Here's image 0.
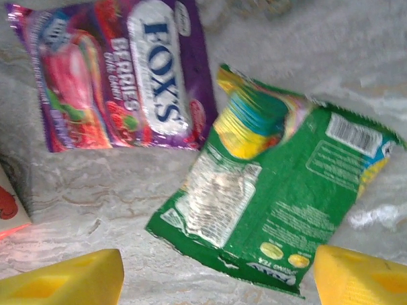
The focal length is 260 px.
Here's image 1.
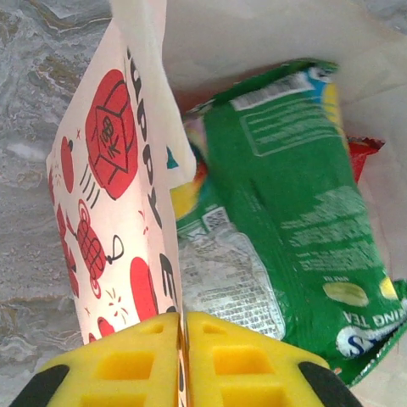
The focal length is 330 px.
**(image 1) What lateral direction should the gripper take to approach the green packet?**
right

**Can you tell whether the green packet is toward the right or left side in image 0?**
right

